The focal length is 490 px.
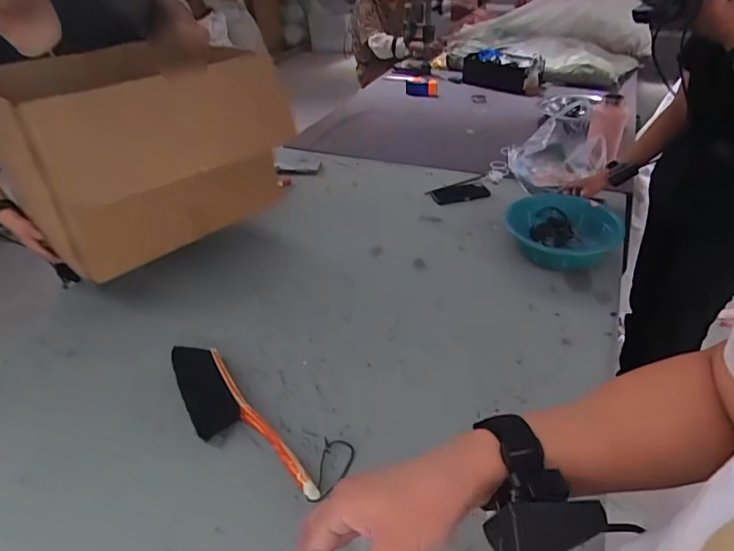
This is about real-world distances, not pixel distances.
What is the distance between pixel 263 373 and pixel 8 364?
1.829ft

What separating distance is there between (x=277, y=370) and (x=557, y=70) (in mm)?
2173

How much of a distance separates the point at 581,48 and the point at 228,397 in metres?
2.429

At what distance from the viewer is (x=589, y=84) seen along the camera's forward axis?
250.4cm

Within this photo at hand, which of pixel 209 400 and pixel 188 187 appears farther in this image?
pixel 188 187

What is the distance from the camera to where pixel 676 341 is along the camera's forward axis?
4.058ft

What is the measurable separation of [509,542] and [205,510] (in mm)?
590

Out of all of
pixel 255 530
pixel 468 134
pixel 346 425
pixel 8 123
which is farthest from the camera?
pixel 468 134

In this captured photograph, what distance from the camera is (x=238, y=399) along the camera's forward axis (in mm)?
867

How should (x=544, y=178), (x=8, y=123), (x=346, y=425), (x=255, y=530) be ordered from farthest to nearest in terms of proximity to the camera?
(x=544, y=178) → (x=8, y=123) → (x=346, y=425) → (x=255, y=530)

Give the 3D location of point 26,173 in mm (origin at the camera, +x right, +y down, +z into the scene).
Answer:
(-700, -209, 999)

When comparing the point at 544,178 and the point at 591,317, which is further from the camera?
the point at 544,178

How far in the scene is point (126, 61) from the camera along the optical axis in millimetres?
1435

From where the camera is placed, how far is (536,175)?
1.548 metres

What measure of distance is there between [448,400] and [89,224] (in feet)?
2.799

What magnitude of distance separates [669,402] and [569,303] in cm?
77.8

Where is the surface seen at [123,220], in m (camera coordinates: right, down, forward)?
(-0.556, -0.127, 1.112)

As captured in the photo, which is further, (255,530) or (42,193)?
(42,193)

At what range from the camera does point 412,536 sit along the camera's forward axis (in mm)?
277

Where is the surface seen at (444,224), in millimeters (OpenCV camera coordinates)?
(227, -150, 1428)

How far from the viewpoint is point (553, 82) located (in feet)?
7.938

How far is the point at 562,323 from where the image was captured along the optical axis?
102.4 centimetres

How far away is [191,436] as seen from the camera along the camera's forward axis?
837mm
